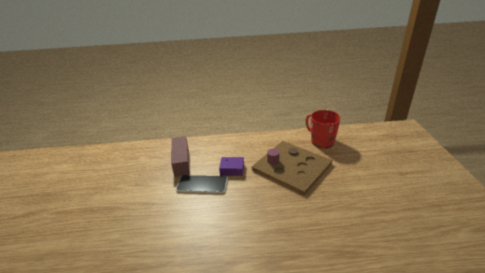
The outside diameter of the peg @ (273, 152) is 3.7cm.
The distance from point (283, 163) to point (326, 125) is 18.1cm.
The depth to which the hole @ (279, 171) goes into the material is 0.6cm.
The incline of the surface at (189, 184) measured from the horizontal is 0 deg.
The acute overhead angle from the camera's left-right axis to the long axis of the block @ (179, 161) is 80 deg.
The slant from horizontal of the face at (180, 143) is 0 deg.
